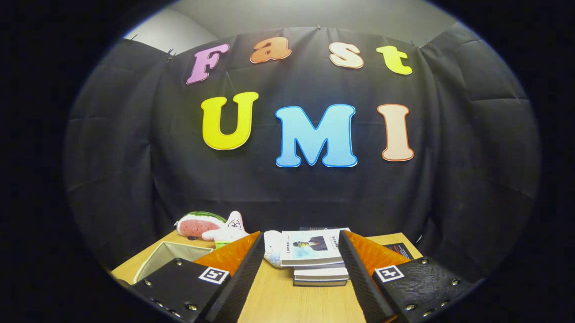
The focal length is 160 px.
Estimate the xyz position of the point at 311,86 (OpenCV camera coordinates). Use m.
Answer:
(0.106, -0.417, 0.711)

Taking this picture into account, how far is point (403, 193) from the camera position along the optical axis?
0.660 m

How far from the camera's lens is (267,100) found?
0.743m

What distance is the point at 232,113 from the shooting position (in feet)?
2.528

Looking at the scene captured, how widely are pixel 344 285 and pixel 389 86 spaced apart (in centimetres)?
99.8

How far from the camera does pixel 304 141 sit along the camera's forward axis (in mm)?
725

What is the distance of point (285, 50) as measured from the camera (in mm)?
717

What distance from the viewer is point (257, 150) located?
75.6cm

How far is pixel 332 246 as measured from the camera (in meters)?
0.419

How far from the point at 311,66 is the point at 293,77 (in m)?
0.120

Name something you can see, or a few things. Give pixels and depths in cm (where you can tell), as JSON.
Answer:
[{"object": "dark booklet", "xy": [399, 251]}, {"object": "open-topped pale container", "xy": [165, 259]}, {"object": "plush toy", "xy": [208, 226], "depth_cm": 60.1}]

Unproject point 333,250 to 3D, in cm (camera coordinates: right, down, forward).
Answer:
(12.7, 29.6, 40.0)

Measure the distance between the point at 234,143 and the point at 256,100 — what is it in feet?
0.852

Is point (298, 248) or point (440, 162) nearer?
point (298, 248)

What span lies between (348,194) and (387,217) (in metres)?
0.268

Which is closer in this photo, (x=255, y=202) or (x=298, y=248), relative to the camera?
(x=298, y=248)

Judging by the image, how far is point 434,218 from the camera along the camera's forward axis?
596 millimetres
